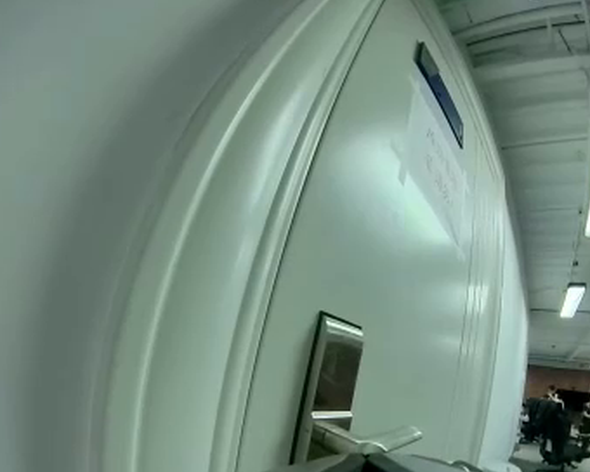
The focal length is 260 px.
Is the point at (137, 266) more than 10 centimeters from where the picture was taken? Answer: Yes.
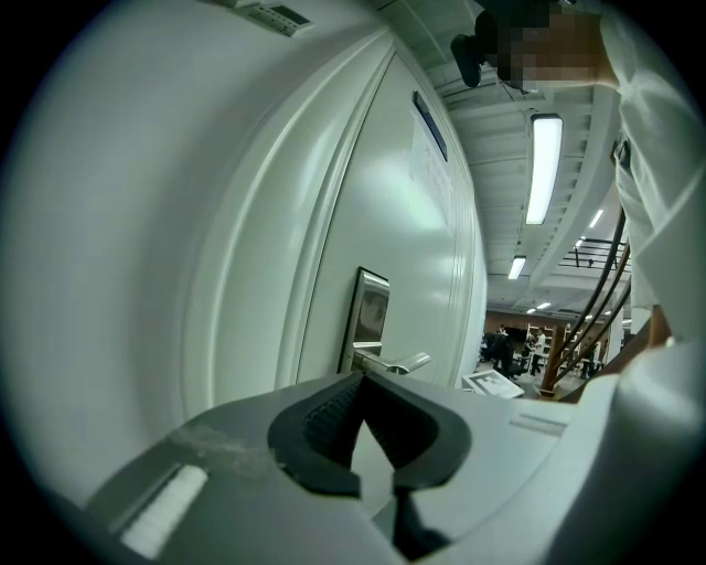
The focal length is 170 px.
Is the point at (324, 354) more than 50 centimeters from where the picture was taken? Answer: No.
